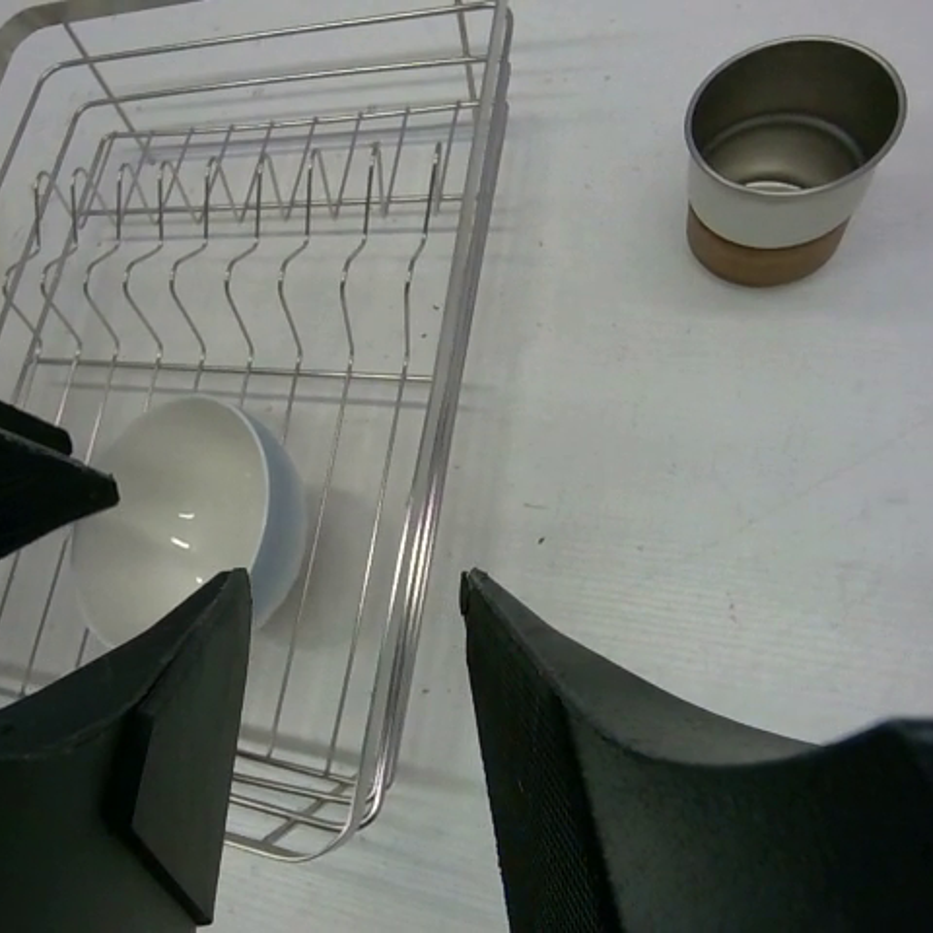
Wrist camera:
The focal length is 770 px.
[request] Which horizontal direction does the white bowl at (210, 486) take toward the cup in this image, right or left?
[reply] right
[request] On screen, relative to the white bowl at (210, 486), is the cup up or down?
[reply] up
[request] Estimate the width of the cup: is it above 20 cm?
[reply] nope
